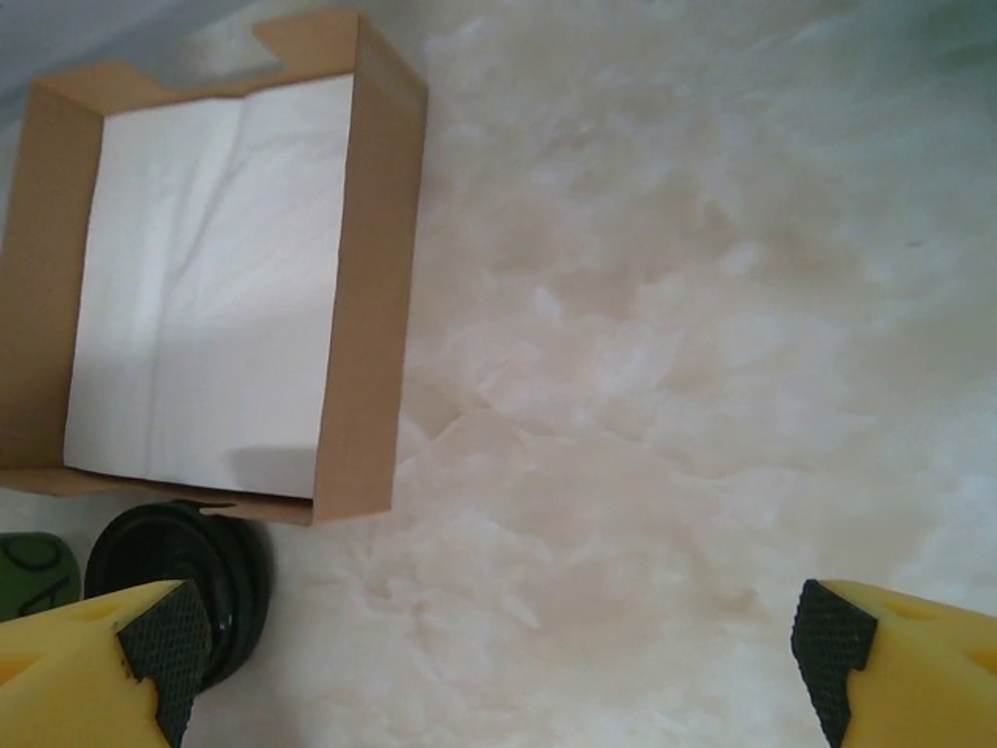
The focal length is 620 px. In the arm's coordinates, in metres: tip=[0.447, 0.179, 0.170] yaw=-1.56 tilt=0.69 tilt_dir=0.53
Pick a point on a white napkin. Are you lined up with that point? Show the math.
White napkin: at (212, 240)
Going straight down, the gripper lands at: (656, 522)
Gap right in the image ≈ -0.212 m
Gap up in the image ≈ 0.136 m
Image right, in the arm's axes = (cos(yaw), sin(yaw)) = (cos(-1.56), sin(-1.56)) = (0.011, -1.000)
Image up, in the arm's axes = (-sin(yaw), cos(yaw)) = (1.000, 0.011)
Move = gap right × image right + gap up × image up = -0.212 × (0.011, -1.000) + 0.136 × (1.000, 0.011) = (0.134, 0.213) m
Target = tip + move = (0.447, 0.179) + (0.134, 0.213) = (0.581, 0.392) m
Length of the move = √(0.134² + 0.213²) = 0.252 m
Lined up (within 0.02 m)? 0.252 ≥ 0.02, so no
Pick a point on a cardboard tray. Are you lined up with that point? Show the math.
Cardboard tray: at (331, 42)
Going straight down, the gripper lands at: (656, 522)
Gap right in the image ≈ -0.125 m
Gap up in the image ≈ 0.207 m
Image right, in the arm's axes = (cos(yaw), sin(yaw)) = (cos(-1.56), sin(-1.56)) = (0.011, -1.000)
Image up, in the arm's axes = (-sin(yaw), cos(yaw)) = (1.000, 0.011)
Move = gap right × image right + gap up × image up = -0.125 × (0.011, -1.000) + 0.207 × (1.000, 0.011) = (0.206, 0.127) m
Target = tip + move = (0.447, 0.179) + (0.206, 0.127) = (0.653, 0.306) m
Length of the move = √(0.206² + 0.127²) = 0.242 m
Lined up (within 0.02 m)? 0.242 ≥ 0.02, so no
